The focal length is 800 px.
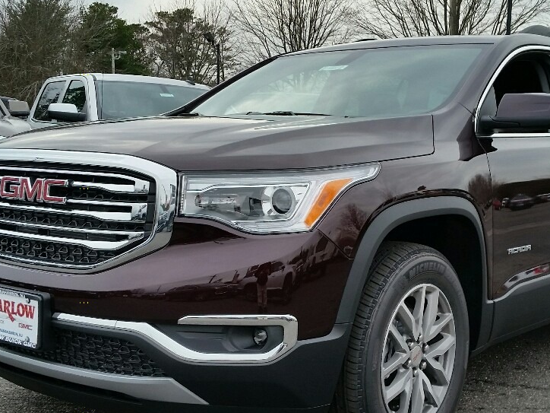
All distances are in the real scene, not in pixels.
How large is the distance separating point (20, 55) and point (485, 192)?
32.2 m

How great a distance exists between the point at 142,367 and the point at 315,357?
561 millimetres

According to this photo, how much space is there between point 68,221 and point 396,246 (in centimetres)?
117

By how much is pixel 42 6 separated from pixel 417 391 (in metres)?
33.3

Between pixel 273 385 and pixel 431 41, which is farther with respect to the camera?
pixel 431 41

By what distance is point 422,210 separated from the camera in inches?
115

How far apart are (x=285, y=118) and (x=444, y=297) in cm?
103

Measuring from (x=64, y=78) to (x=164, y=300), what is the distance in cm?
801

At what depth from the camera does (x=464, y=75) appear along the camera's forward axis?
3536mm

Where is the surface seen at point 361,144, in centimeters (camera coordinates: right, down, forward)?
(31, -22, 282)

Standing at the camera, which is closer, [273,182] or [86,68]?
[273,182]

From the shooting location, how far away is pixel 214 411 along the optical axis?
2.60 meters

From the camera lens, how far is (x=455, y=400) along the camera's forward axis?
10.3 feet

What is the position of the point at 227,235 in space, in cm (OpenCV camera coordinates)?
(-15, 9, 253)

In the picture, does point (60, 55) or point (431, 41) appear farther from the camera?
point (60, 55)

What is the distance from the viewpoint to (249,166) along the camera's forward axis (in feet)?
8.48

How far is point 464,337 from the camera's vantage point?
125 inches

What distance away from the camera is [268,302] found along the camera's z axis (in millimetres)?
2482

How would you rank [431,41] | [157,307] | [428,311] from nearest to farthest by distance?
[157,307] → [428,311] → [431,41]

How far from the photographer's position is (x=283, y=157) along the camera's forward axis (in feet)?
8.61

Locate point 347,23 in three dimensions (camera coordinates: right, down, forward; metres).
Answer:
(2.81, -7.07, 30.69)

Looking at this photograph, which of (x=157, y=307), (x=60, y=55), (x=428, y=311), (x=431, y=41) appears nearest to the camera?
(x=157, y=307)

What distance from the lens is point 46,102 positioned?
33.4 feet
